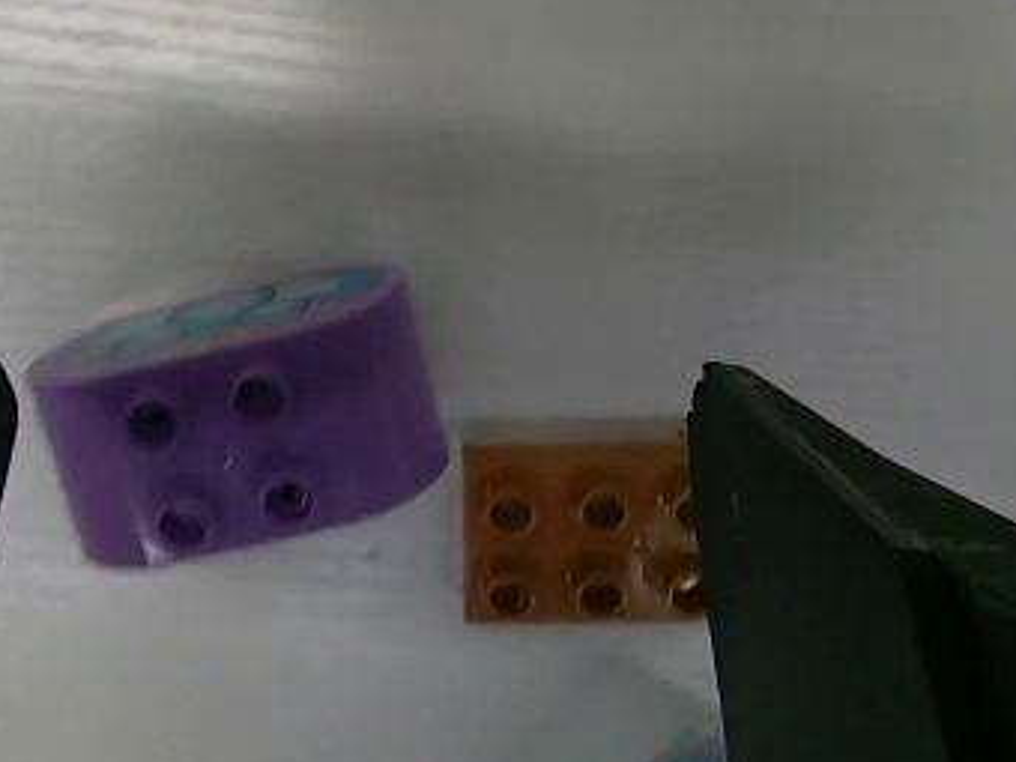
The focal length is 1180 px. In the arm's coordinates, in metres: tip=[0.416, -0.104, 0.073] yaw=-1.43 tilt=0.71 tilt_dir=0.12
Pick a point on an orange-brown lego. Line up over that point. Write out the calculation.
Orange-brown lego: pixel (575, 518)
Going straight down, the gripper lands at: (325, 352)
Gap right in the picture ~ 0.042 m
Gap up in the picture ~ -0.036 m
Picture right, in the arm's axes = (cos(yaw), sin(yaw)) = (cos(-1.43), sin(-1.43)) = (0.140, -0.990)
Picture up, in the arm's axes = (-sin(yaw), cos(yaw)) = (0.990, 0.140)
Move = gap right * picture right + gap up * picture up = 0.042 * (0.140, -0.990) + (-0.036) * (0.990, 0.140) = (-0.030, -0.047) m
Goal = tip + move = (0.416, -0.104) + (-0.030, -0.047) = (0.386, -0.151) m
Length of the move = sqrt((-0.030)**2 + (-0.047)**2) = 0.056 m
Lined up before moving (within 0.02 m)? 0.056 >= 0.02, so no
